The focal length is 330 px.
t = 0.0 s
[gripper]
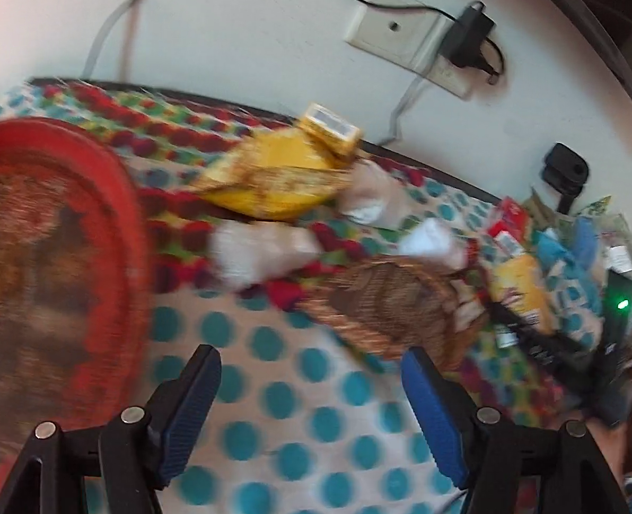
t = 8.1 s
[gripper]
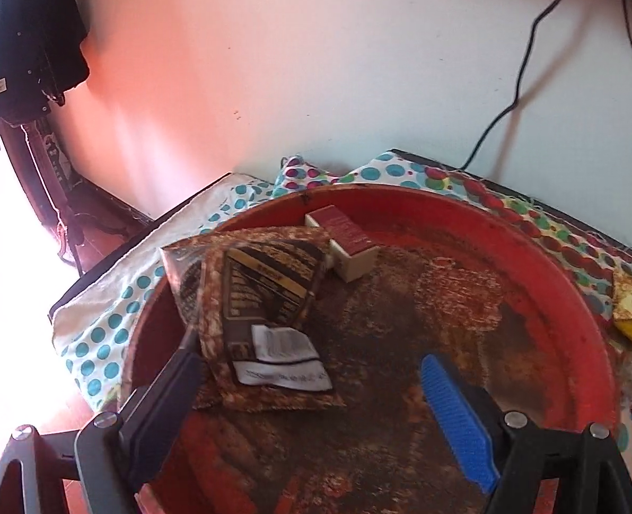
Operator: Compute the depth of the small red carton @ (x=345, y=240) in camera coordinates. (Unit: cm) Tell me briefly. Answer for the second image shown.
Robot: Depth: 24.5 cm.
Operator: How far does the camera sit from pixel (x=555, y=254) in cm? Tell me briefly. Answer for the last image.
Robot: The camera is 27.4 cm from pixel (x=555, y=254).
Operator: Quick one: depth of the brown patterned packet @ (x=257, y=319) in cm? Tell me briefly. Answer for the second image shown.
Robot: 14.6 cm from the camera.
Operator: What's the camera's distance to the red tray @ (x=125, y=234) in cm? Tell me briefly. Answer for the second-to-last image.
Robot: 19.0 cm from the camera.
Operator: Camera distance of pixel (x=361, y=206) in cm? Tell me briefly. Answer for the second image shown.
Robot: Somewhere near 28.9 cm.
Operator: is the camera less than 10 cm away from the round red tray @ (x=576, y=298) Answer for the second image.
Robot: No
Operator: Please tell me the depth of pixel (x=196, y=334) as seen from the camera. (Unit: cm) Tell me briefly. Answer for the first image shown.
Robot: It's about 18.9 cm away.
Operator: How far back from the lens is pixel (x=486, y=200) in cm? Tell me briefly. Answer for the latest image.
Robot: It's roughly 34.0 cm from the lens.
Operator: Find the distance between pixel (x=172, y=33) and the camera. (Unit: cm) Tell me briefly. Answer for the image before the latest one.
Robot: Depth: 27.5 cm.
